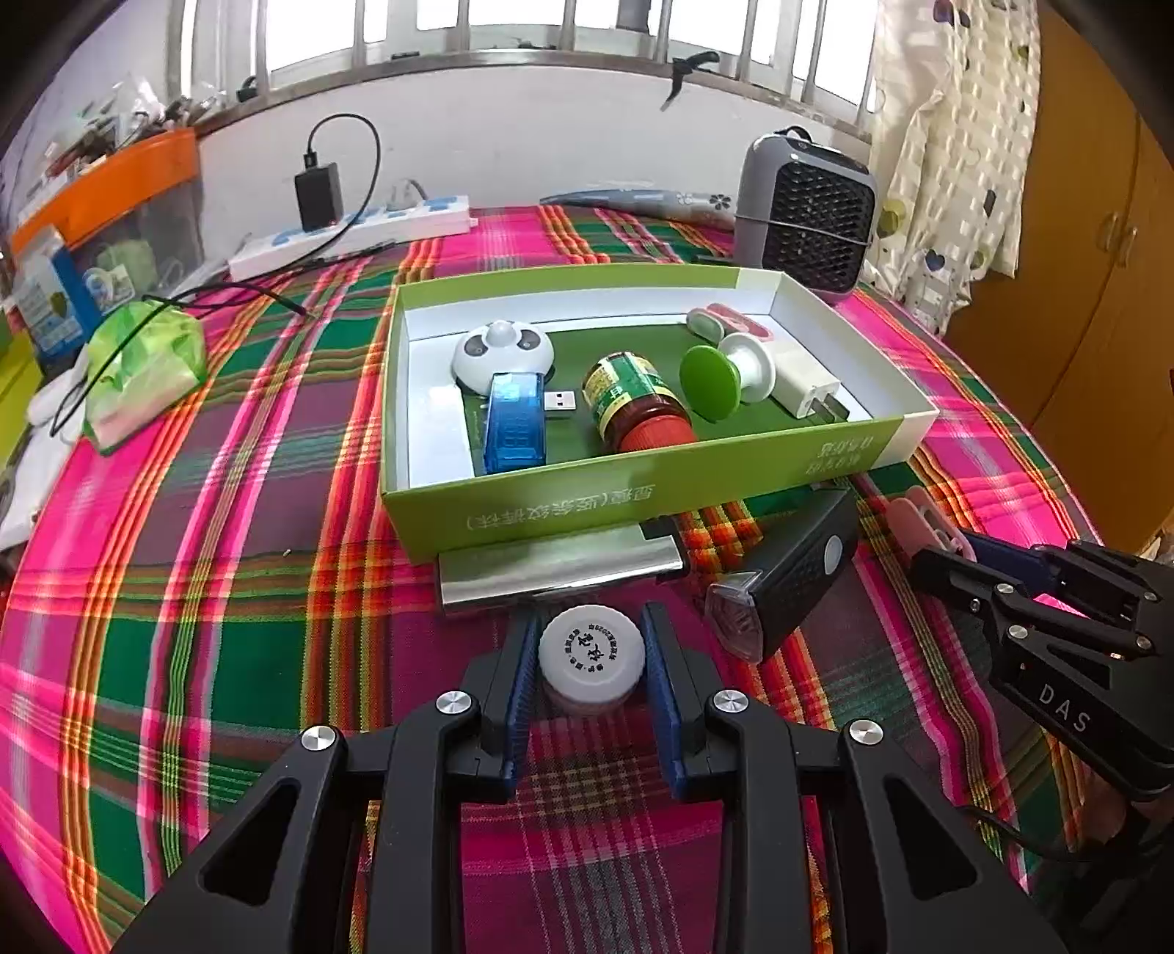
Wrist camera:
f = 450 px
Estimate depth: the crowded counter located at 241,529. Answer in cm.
14.0 cm.

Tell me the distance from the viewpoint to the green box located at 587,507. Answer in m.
About 0.139 m.

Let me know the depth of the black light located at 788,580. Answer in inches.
4.6 in.

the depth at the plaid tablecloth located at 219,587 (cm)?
Its depth is about 12.3 cm.

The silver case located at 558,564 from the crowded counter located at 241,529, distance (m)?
Around 0.127 m.

